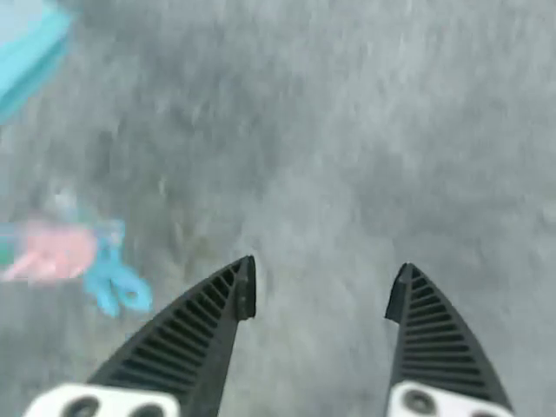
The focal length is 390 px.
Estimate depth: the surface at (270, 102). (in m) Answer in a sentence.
Relative to the camera, the surface at (270, 102) sits at a depth of 0.262 metres.
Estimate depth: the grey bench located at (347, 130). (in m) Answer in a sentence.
Relative to the camera, the grey bench located at (347, 130) sits at a depth of 0.268 metres.
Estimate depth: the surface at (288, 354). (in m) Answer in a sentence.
Relative to the camera, the surface at (288, 354) sits at a depth of 0.267 metres.
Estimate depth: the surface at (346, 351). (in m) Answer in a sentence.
Relative to the camera, the surface at (346, 351) sits at a depth of 0.272 metres.
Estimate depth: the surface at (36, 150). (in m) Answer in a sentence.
Relative to the camera, the surface at (36, 150) sits at a depth of 0.247 metres.
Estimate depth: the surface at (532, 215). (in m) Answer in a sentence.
Relative to the camera, the surface at (532, 215) sits at a depth of 0.284 metres.
